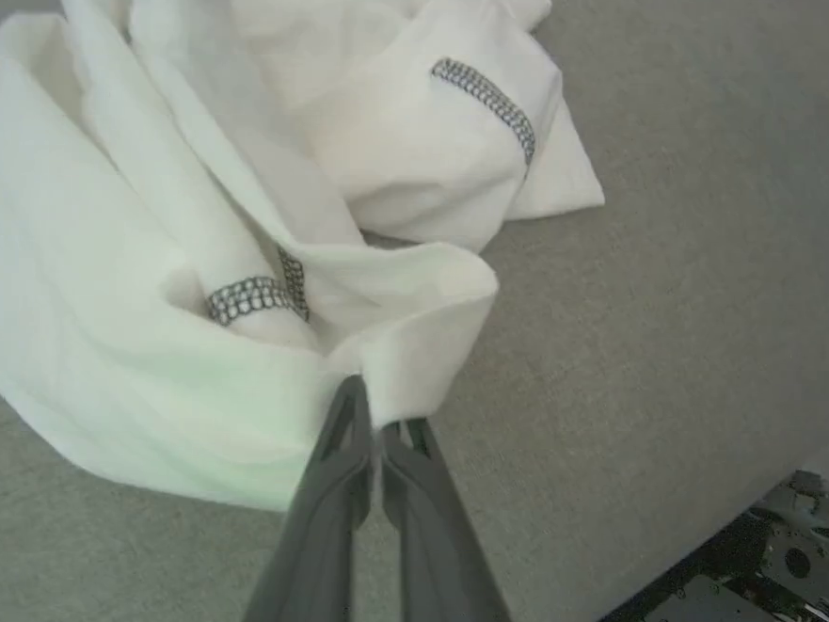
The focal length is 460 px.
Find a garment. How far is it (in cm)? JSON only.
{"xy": [120, 190], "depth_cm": 11.8}
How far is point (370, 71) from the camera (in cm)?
15.4
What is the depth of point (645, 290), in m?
0.198
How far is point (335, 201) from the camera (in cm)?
13.8
